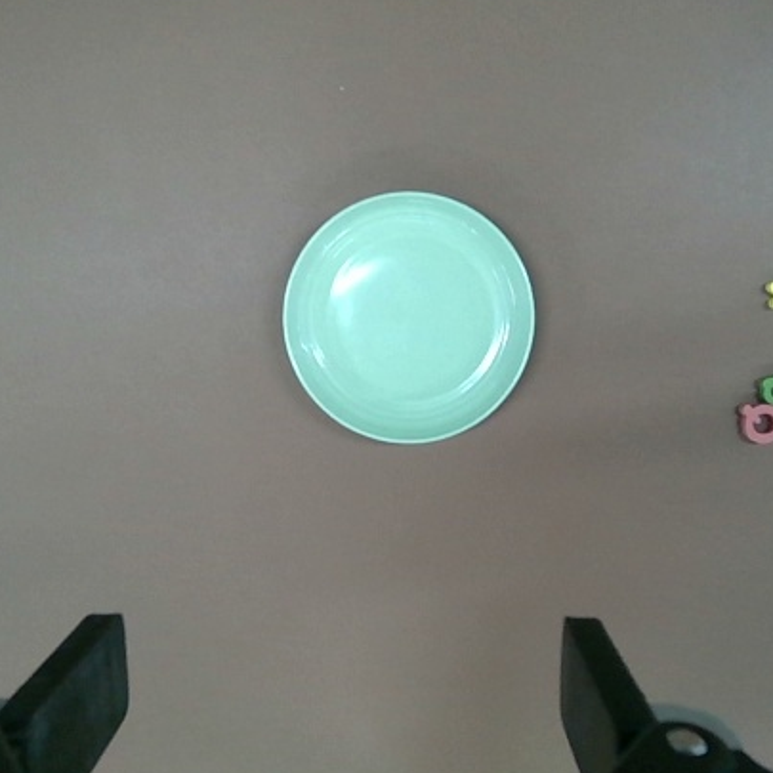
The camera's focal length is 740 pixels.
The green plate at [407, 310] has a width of 200 mm.
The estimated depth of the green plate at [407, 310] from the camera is 609 mm.
